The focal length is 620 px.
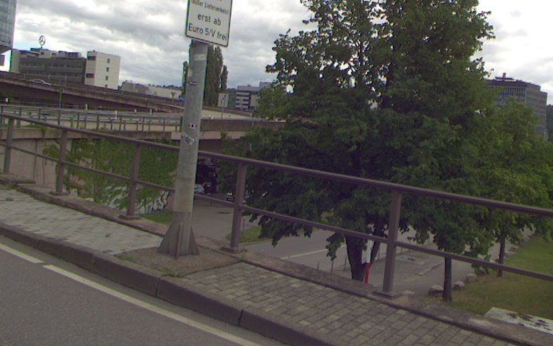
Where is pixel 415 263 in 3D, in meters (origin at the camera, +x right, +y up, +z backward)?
(9.09, -5.61, -39.48)

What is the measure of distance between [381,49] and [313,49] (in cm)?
218

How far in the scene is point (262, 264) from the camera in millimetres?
34888

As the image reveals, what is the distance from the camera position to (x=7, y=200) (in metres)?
9.66

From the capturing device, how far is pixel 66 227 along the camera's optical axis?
782cm

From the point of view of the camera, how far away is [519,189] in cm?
2422

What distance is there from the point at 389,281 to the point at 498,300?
633 cm

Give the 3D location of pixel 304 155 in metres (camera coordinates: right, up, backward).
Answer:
(0.98, 0.56, -20.49)

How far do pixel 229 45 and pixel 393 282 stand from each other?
28.3 m

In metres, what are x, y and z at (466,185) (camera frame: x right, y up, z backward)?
(6.06, -0.40, -19.08)

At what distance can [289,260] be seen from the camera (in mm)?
36911

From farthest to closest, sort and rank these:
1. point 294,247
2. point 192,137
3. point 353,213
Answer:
point 192,137 → point 294,247 → point 353,213

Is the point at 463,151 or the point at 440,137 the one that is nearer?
the point at 440,137

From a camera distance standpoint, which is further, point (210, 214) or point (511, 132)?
point (210, 214)

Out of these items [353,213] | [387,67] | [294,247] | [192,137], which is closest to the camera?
[353,213]

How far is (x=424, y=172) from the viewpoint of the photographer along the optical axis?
17123mm

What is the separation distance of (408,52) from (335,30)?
336cm

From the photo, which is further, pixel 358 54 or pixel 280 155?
pixel 358 54

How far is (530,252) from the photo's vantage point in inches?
1832

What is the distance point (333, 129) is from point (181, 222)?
27.5 m

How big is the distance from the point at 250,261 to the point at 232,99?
4114 cm

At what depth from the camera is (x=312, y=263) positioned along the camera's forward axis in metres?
36.8

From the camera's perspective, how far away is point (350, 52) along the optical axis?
1955cm
